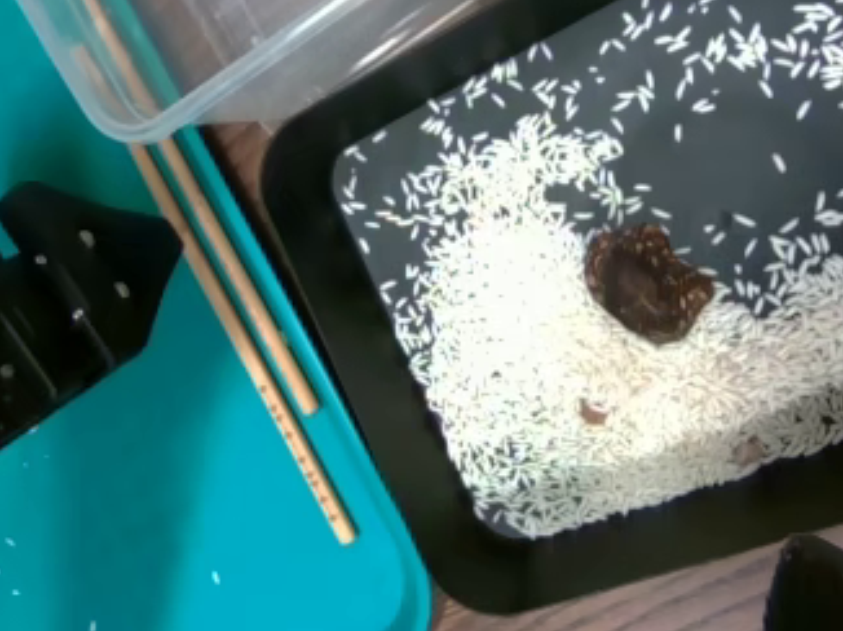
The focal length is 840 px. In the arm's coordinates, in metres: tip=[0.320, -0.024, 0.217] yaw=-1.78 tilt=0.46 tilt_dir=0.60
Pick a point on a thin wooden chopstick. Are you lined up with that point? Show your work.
Thin wooden chopstick: at (200, 208)
Spot straight below the gripper: (575, 302)
Offset right in the image ≈ -0.152 m
Offset up in the image ≈ 0.030 m
Image right, in the arm's axes = (cos(yaw), sin(yaw)) = (cos(-1.78), sin(-1.78)) = (-0.208, -0.978)
Image up, in the arm's axes = (-sin(yaw), cos(yaw)) = (0.978, -0.208)
Move = offset right · image right + offset up · image up = -0.152 · (-0.208, -0.978) + 0.030 · (0.978, -0.208) = (0.061, 0.142) m
Goal = tip + move = (0.320, -0.024) + (0.061, 0.142) = (0.381, 0.118) m
Length of the move = √(0.061² + 0.142²) = 0.155 m
Lined up (within 0.02 m)? 0.155 ≥ 0.02, so no
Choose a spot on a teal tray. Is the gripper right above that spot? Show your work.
Teal tray: at (171, 593)
Spot straight below the gripper: (575, 302)
Offset right in the image ≈ -0.173 m
Offset up in the image ≈ -0.145 m
Image right, in the arm's axes = (cos(yaw), sin(yaw)) = (cos(-1.78), sin(-1.78)) = (-0.208, -0.978)
Image up, in the arm's axes = (-sin(yaw), cos(yaw)) = (0.978, -0.208)
Move = offset right · image right + offset up · image up = -0.173 · (-0.208, -0.978) + (-0.145) · (0.978, -0.208) = (-0.106, 0.199) m
Goal = tip + move = (0.320, -0.024) + (-0.106, 0.199) = (0.214, 0.175) m
Length of the move = √((-0.106)² + 0.199²) = 0.225 m
Lined up (within 0.02 m)? 0.225 ≥ 0.02, so no
